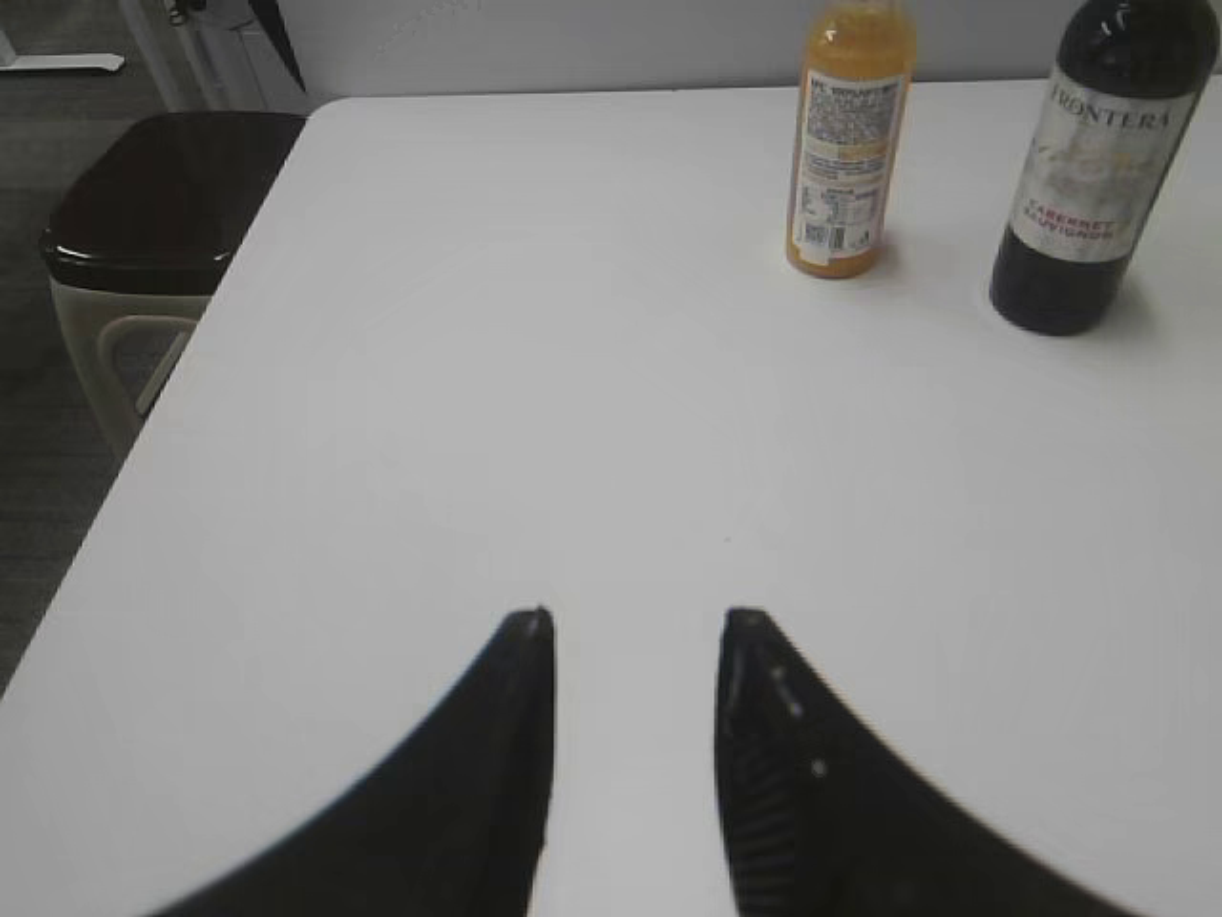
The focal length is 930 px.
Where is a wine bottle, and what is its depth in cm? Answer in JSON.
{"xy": [1098, 161], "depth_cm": 36.9}
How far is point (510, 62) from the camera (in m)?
0.588
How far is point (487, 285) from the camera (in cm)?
47.4
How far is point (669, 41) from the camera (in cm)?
57.6
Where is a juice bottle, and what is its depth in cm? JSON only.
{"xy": [850, 140], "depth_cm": 40.6}
